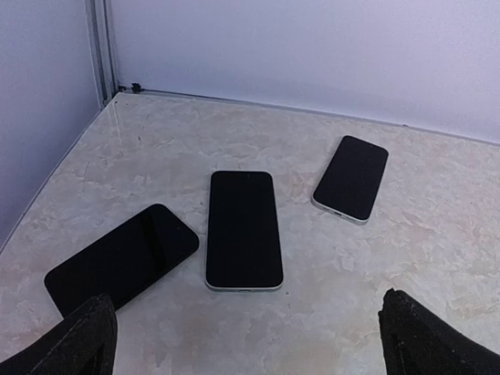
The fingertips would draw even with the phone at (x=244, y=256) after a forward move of 15.5 centimeters.
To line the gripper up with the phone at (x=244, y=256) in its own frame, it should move 0.2 centimeters right and 12.1 centimeters down.
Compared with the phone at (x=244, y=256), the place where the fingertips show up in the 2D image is lower.
